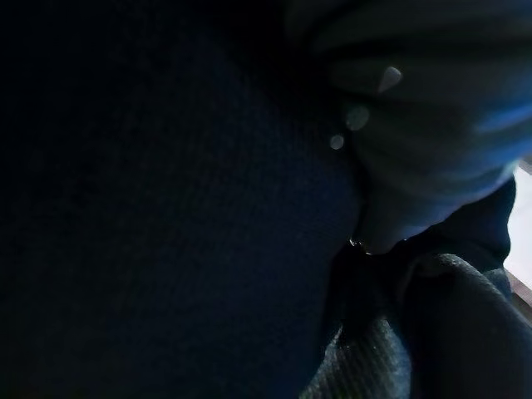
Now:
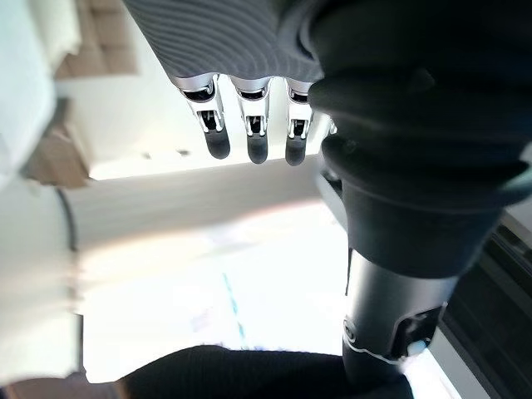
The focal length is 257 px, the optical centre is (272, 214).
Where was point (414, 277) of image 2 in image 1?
on the gripper
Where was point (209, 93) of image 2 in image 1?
moved
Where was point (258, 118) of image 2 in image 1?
moved
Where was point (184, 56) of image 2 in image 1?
moved
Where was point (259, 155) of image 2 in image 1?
moved
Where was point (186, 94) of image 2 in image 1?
moved
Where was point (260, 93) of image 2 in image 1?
moved
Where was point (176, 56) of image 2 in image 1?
moved
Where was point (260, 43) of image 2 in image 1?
moved
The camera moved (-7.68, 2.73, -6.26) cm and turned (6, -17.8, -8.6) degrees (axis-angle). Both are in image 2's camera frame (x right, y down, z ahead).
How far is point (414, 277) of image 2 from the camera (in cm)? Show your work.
Match in image 1: it moves with the camera, so can't triangulate
Estimated depth ≈ 6.4 cm
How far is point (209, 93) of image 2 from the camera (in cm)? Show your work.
Match in image 1: it moved, so can't triangulate
Estimated depth ≈ 11.0 cm
